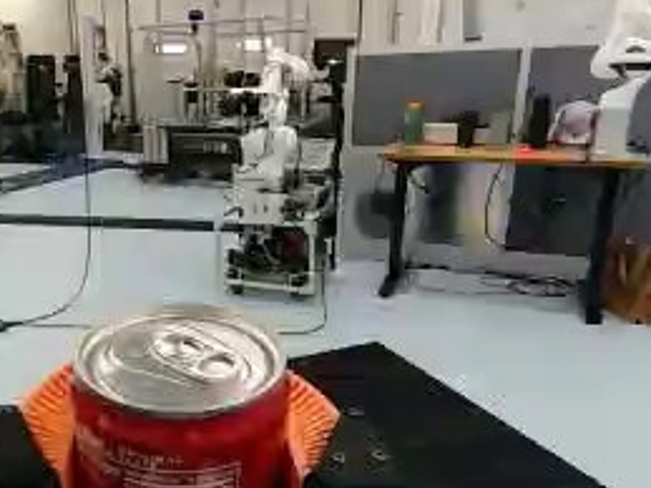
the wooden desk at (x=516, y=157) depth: 303.1 cm
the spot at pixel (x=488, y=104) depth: 342.0 cm
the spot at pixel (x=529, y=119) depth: 333.8 cm
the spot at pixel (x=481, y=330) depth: 285.7 cm
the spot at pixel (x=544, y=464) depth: 44.7 cm
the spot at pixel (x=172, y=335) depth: 15.7 cm
